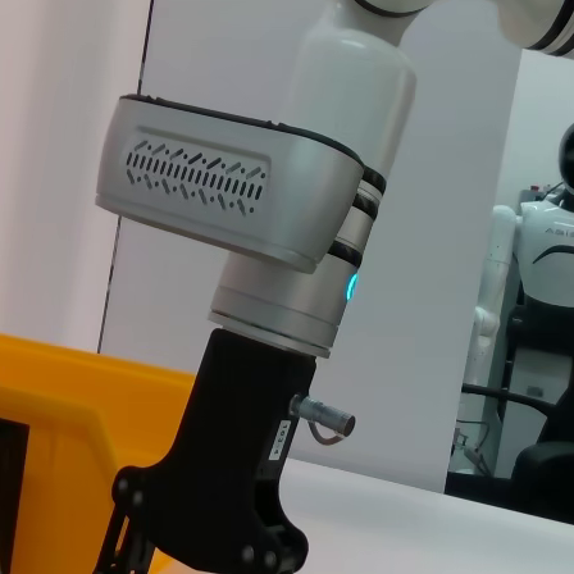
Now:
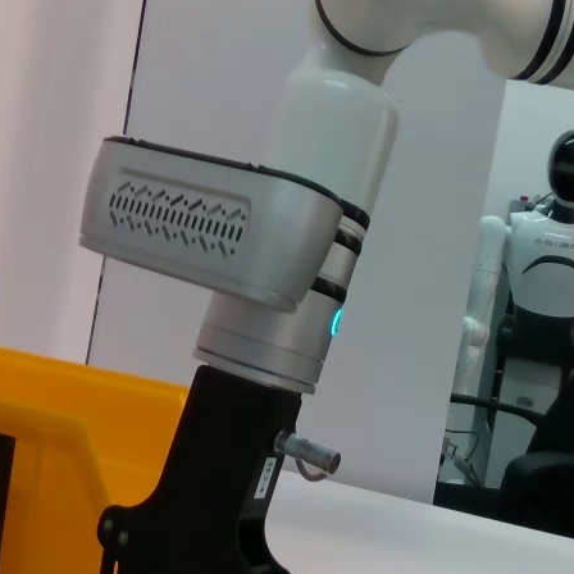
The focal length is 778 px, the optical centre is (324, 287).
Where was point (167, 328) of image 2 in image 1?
[177, 318]
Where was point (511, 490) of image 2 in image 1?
[522, 479]
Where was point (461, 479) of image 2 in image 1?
[472, 469]
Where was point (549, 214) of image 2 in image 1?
[559, 204]
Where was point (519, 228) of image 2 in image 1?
[530, 218]
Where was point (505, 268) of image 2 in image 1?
[515, 258]
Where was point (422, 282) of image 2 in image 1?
[432, 271]
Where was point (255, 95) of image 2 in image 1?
[265, 84]
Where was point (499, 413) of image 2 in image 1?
[509, 403]
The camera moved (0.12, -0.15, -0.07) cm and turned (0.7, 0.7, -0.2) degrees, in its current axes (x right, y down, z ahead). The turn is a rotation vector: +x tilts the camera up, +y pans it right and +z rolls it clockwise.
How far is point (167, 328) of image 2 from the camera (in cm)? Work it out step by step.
In image 1: (177, 318)
Lens distortion: small
With the camera's turn undone = (177, 318) rotated by (-0.7, -0.7, 0.2) degrees = (167, 327)
Disparity in y = 327 - 328 = -1 px, too small to triangulate
Estimated depth ≈ 85.1 cm
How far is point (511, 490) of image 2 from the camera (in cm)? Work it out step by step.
In image 1: (522, 479)
Lens distortion: small
With the camera's turn undone = (522, 479) rotated by (-0.7, -0.7, 0.2) degrees = (512, 489)
Disparity in x = 512 - 511 = 1 px, too small to triangulate
Estimated depth ≈ 132.5 cm
